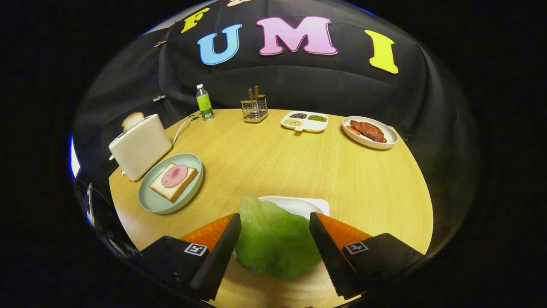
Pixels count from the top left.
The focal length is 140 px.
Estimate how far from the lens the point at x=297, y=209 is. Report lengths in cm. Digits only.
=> 20.8
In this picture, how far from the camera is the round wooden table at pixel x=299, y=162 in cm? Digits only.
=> 31.3
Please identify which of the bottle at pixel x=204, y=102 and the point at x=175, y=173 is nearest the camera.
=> point at x=175, y=173
